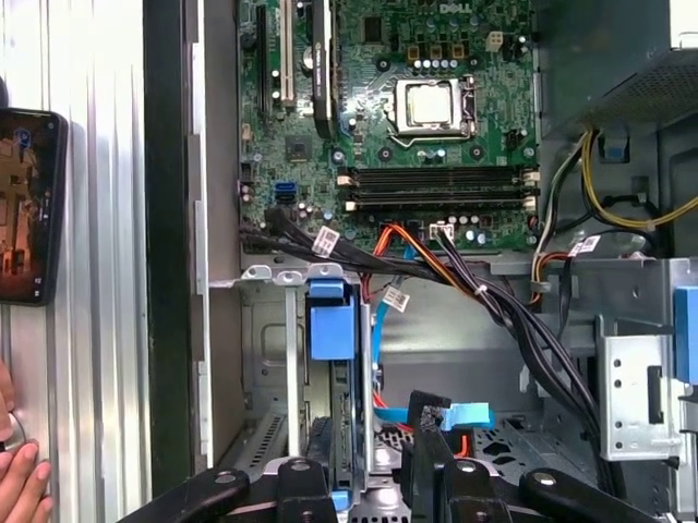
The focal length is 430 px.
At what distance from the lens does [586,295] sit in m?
0.28

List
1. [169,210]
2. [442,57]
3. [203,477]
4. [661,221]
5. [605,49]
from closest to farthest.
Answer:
[203,477] → [169,210] → [605,49] → [661,221] → [442,57]

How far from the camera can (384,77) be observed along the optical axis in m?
0.35

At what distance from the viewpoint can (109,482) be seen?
0.37 m

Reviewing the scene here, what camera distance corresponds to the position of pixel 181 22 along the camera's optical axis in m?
0.20

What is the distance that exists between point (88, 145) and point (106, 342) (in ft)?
0.57

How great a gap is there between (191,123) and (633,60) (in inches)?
9.65

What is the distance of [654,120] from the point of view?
32.1 cm

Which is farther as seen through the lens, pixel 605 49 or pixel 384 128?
pixel 384 128

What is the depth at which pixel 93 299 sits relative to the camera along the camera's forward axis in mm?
373

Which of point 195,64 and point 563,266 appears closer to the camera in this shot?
point 195,64

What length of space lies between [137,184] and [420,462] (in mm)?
343

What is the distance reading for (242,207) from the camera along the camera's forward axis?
1.155 feet

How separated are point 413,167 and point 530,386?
18.8 cm

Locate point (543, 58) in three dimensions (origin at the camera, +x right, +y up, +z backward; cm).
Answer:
(16.3, 17.4, -35.7)

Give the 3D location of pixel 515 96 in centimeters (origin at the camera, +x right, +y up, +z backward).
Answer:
(13.8, 14.1, -35.4)

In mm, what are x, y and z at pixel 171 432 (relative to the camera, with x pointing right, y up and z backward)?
(-82, -76, -197)

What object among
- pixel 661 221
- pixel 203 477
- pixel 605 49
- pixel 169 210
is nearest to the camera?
pixel 203 477

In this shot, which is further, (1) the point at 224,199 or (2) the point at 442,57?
(2) the point at 442,57

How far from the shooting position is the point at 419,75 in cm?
35.4

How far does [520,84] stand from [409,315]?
21.4cm

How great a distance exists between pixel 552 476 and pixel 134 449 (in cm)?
37.2

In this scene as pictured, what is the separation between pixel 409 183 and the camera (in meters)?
0.35
